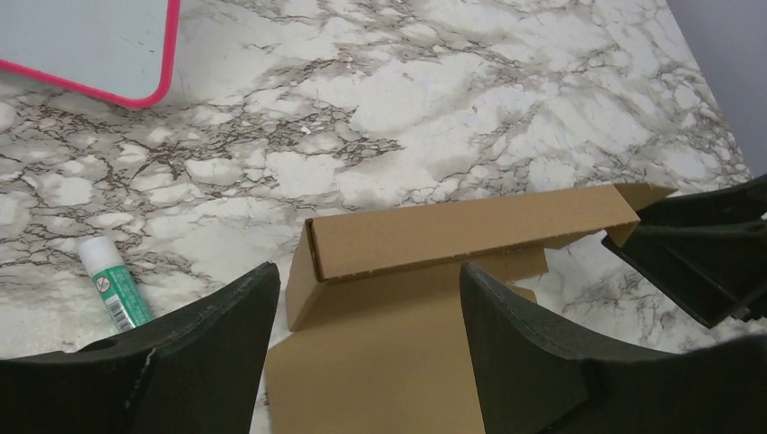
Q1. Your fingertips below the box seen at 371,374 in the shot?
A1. no

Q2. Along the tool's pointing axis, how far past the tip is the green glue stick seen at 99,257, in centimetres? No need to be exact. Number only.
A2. 6

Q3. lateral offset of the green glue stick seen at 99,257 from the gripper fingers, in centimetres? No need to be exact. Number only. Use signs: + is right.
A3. -17

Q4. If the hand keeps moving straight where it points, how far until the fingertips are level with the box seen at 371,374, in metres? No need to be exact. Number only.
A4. 0.02

